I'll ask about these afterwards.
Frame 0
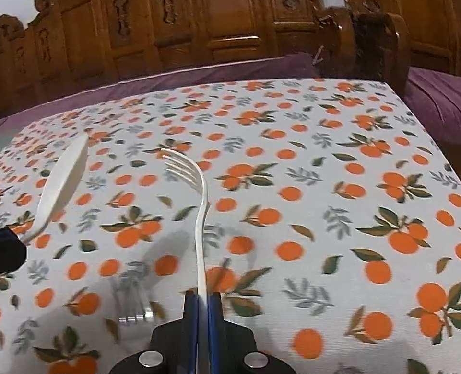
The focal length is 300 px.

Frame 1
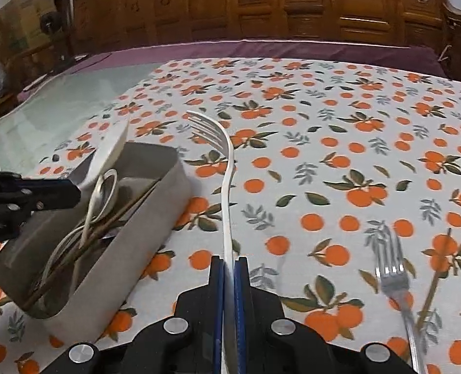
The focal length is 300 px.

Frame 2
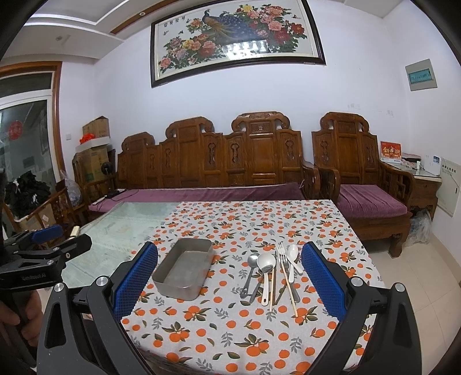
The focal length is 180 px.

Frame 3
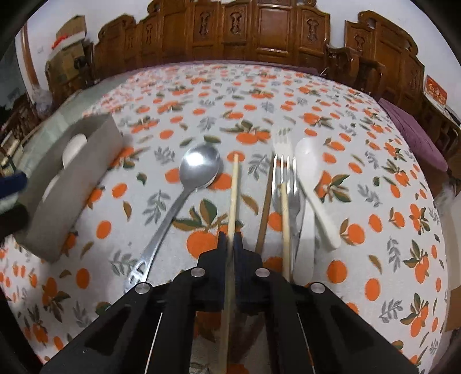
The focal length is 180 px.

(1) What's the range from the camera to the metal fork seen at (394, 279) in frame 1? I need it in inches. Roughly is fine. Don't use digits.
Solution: eight inches
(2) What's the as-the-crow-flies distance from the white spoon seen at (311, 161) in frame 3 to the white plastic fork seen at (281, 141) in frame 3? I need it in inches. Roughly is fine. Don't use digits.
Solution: two inches
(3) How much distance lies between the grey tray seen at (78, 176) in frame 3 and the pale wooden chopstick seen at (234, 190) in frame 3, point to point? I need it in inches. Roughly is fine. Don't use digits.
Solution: seven inches
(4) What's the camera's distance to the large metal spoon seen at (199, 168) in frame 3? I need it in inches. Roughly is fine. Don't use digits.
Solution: six inches
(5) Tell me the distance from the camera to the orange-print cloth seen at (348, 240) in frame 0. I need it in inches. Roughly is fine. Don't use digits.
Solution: nine inches
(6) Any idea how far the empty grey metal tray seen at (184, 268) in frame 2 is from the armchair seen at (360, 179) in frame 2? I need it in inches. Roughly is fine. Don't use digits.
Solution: sixty-two inches
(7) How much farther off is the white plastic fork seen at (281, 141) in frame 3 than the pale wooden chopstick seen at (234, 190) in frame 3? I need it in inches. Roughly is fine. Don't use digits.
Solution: two inches
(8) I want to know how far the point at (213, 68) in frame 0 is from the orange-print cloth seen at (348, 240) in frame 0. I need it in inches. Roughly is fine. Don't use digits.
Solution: thirty-eight inches
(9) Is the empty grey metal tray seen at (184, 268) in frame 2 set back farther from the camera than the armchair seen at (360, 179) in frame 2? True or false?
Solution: false
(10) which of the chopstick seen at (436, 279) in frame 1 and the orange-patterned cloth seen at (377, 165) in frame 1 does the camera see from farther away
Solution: the orange-patterned cloth
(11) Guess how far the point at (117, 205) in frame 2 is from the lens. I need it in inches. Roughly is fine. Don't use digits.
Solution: forty-two inches
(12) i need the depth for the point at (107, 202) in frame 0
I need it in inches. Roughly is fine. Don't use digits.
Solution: twelve inches
